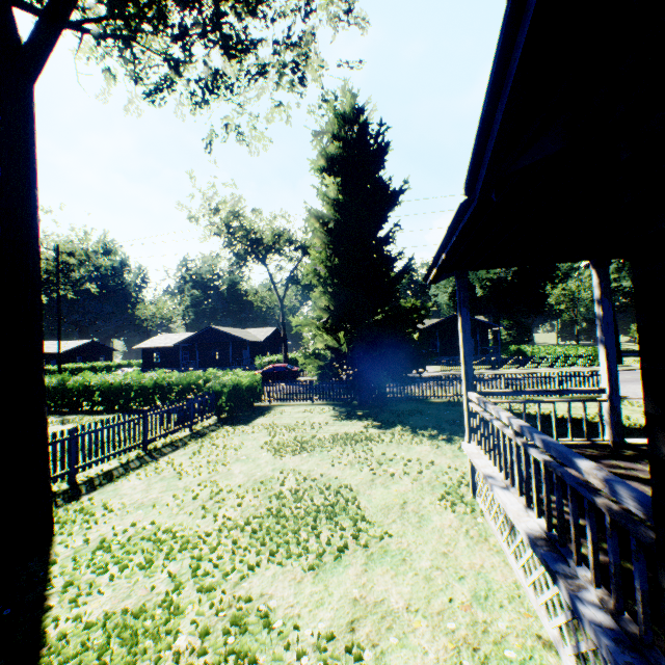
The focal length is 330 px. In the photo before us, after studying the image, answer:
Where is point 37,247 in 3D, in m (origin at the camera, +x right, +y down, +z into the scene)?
(-5.38, -1.55, 6.07)

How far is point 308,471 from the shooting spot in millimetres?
8336

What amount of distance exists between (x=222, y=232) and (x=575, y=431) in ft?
127

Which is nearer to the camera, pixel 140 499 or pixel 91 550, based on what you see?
pixel 91 550

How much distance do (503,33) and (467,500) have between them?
6.88 metres

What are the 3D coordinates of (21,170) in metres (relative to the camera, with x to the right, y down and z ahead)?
(-5.56, -2.89, 5.94)

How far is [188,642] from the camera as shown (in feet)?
11.6

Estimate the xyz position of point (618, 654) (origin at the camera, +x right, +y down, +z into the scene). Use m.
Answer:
(1.79, 2.02, 2.08)

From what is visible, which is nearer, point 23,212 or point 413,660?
point 413,660

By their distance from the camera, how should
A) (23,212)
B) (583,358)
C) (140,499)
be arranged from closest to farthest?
(23,212), (140,499), (583,358)

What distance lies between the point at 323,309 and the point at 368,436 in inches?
291

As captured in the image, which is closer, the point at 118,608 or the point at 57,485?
the point at 118,608

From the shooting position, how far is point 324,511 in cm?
617

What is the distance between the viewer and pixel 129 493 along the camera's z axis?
7.54 metres

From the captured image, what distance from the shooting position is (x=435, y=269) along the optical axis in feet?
19.6

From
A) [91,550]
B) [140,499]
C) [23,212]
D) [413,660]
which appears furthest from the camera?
[140,499]

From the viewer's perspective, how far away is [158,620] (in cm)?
387

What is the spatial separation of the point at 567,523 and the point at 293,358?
43.4 m

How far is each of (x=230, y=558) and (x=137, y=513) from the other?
111 inches

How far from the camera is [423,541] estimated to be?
5.14 metres

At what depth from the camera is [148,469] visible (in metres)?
9.07

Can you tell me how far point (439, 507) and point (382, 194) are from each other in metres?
13.9

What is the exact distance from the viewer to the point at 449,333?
158 feet
